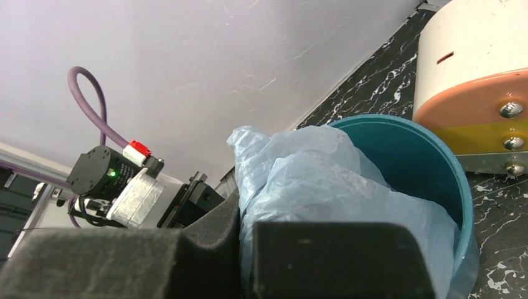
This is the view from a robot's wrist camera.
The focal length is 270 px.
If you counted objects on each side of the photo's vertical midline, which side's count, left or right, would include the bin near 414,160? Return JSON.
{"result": "right"}
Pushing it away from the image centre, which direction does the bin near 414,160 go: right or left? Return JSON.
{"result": "right"}
